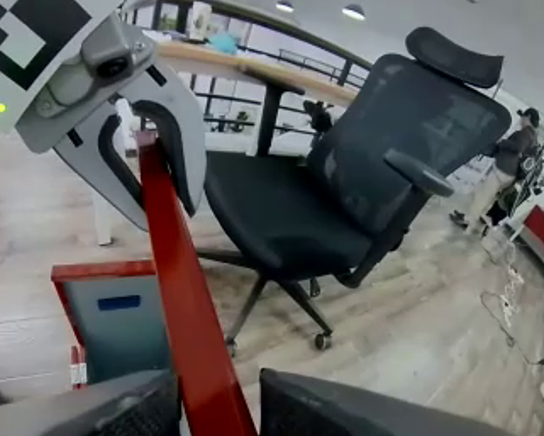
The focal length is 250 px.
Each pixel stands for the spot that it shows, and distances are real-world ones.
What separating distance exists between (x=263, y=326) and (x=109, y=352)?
0.604m

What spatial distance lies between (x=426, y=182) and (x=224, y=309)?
31.11 inches

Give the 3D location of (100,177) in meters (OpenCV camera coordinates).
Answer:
(-0.117, -0.031, 0.154)

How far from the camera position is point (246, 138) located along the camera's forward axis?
2.236m

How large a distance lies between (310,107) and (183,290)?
73.35 inches

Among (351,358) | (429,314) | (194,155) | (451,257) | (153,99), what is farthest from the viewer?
(451,257)

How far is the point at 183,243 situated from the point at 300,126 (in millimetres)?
2411

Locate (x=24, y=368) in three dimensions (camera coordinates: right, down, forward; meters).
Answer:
(-0.706, 0.434, 0.454)

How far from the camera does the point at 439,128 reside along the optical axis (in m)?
0.741

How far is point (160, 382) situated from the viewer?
0.075 metres

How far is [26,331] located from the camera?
534mm

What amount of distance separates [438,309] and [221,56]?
5.620 feet

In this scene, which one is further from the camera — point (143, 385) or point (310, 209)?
point (310, 209)

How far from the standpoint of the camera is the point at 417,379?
978 millimetres

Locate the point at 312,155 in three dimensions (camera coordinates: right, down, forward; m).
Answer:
(0.163, -0.247, 1.025)

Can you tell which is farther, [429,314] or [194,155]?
[429,314]

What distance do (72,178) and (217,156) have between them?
0.979 meters

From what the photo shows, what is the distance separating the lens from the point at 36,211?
35.43 inches

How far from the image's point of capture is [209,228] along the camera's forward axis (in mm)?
1245

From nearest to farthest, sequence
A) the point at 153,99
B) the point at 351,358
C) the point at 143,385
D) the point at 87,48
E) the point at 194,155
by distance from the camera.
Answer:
the point at 143,385 < the point at 87,48 < the point at 153,99 < the point at 194,155 < the point at 351,358

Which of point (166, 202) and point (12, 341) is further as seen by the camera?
point (12, 341)

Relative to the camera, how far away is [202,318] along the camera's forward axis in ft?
0.340

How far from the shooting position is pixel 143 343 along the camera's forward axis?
468 millimetres
